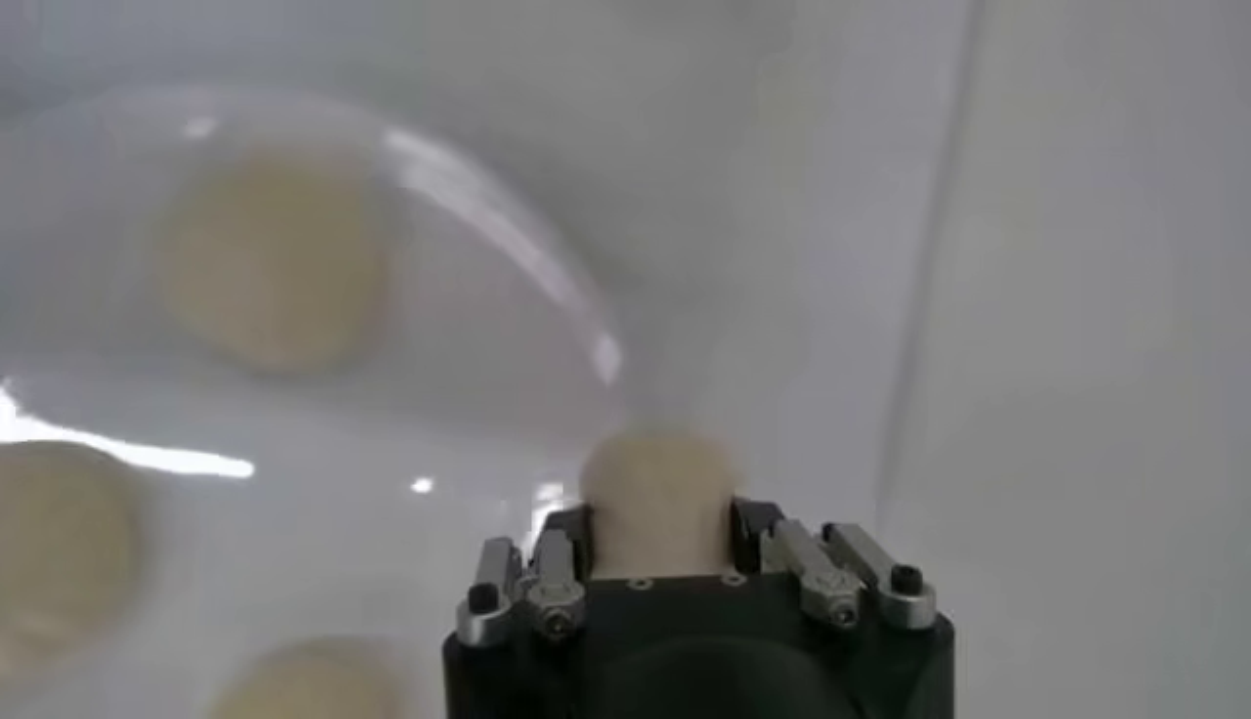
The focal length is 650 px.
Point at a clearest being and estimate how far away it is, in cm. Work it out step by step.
Position in the image: (270, 262)
Opposite edges: (253, 366), (290, 160)
Size in the image = sqrt((290 - 253)^2 + (366 - 160)^2) = 209 px
Real size: about 8.7 cm
Depth = focal length * real size / size in the image = 650 * 8.7 / 209 = 27.1 cm
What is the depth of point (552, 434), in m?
0.33
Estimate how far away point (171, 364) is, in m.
0.26
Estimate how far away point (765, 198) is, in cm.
37.9
